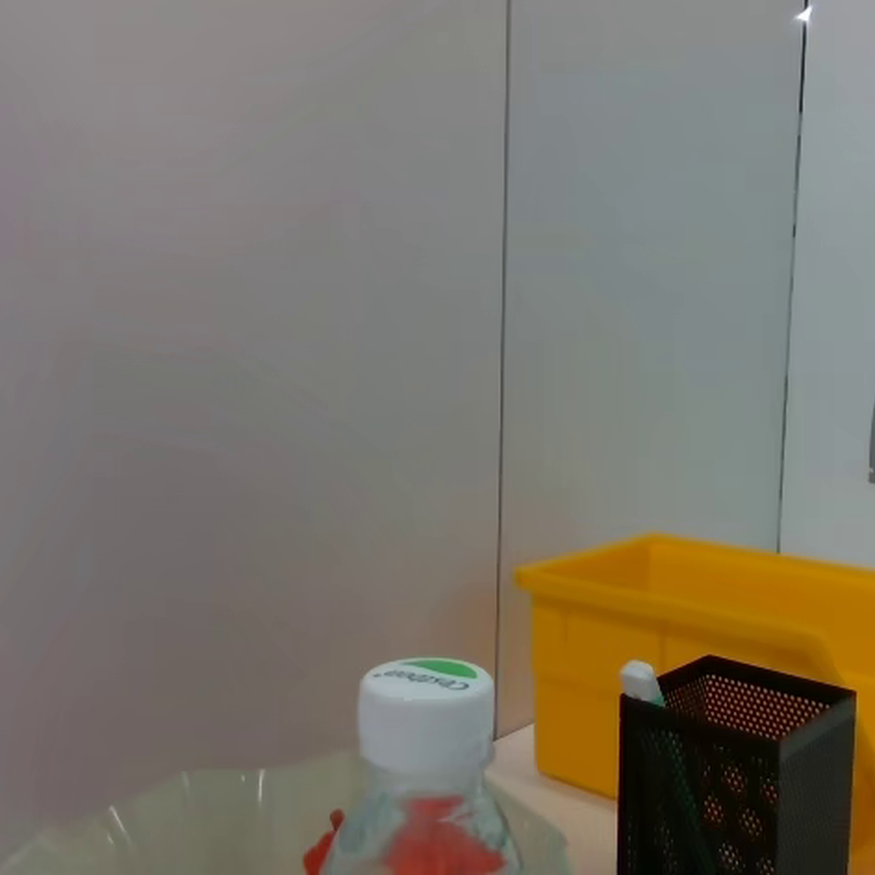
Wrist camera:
- Which one's nearer, the yellow bin at (664, 601) or the bottle cap at (425, 709)?
(1) the yellow bin
(2) the bottle cap
- 2
- Would a 0.07 meters slot accommodate the bottle cap at (425, 709) widthwise?
(1) No
(2) Yes
- 2
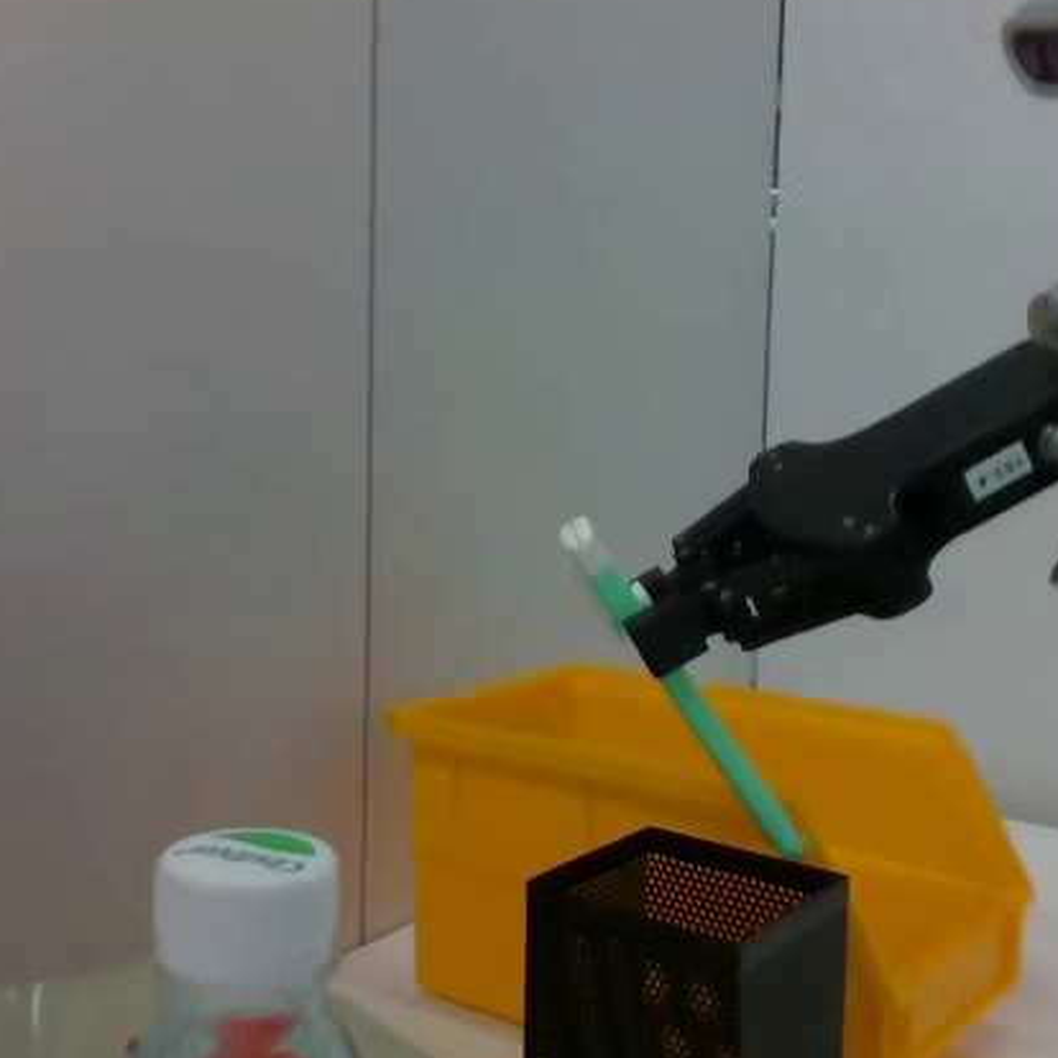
- Which one's nearer, the pen holder at (683, 954) or the bottle cap at (246, 895)?
(1) the pen holder
(2) the bottle cap
- 2
